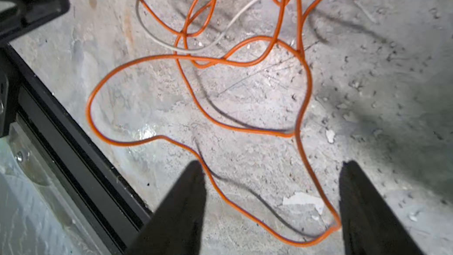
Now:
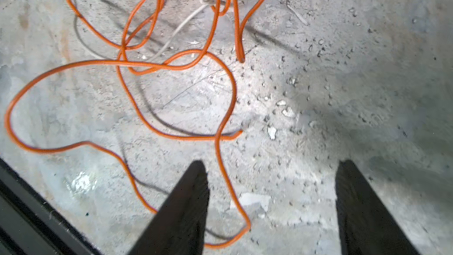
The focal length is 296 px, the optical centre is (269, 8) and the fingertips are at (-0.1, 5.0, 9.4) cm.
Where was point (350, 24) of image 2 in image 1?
[429, 27]
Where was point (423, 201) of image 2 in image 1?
out of view
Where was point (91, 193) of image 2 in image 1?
[151, 165]
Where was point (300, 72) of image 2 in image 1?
[366, 76]
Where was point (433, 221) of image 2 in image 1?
out of view
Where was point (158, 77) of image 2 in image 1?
[215, 67]
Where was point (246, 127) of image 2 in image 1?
[302, 126]
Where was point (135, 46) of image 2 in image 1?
[193, 34]
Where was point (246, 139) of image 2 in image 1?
[302, 139]
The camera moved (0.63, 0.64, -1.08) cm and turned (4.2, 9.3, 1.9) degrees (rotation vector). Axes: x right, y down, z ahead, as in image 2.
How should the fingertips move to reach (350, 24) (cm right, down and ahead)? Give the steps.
Match in image 1: (429, 27)
Lens distortion: small
Corrected for the turn = (429, 27) rotated by (-4.2, -9.3, -1.9) degrees = (373, 43)
Disparity in x = 373 - 350 = 23 px
Pixels from centre = 373 - 269 = 104 px
Depth = (focal length * move right - pixels from centre * move ahead) / disparity = (296 * 0.63 - 104 * (-1.08)) / 23 = (186.48 - (-112.32)) / 23 = 298.8 / 23 = 13.0 cm
Right of the camera = (x - centre x) * depth / focal length = (350 - 269) * 13.0 / 296 = 3.6 cm
Down from the camera = (y - centre y) * depth / focal length = (24 - 8) * 13.0 / 296 = 0.7 cm
Offset = (right, down, depth) - fingertips = (3.6, 0.7, 13.0) - (-0.1, 5.0, 9.4) = (3.7, -4.3, 3.6) cm
Between the fingers? no
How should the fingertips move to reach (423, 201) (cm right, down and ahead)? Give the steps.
Match in image 1: out of view, so can't triangulate
Estimated depth: about 11.7 cm
Right of the camera: about 6.1 cm
Down from the camera: about 7.2 cm
Offset = (right, down, depth) - fingertips = (6.1, 7.2, 11.7) - (-0.1, 5.0, 9.4) = (6.2, 2.2, 2.3) cm
Between the fingers? no
